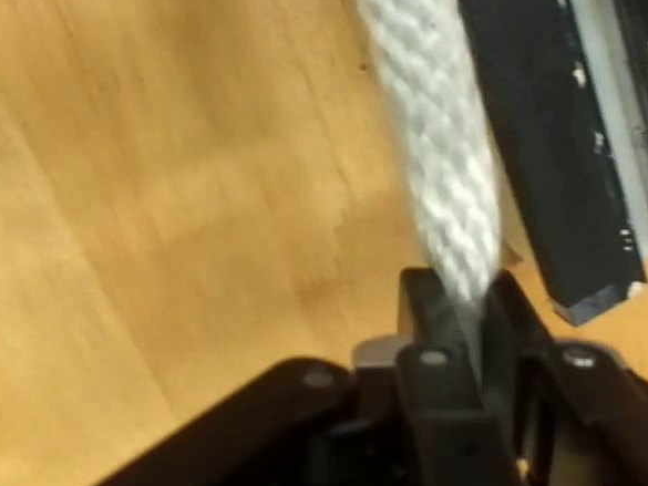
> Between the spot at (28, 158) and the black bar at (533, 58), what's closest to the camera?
The black bar at (533, 58).
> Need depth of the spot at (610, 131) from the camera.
226 mm.
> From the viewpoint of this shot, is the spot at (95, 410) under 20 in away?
Yes.
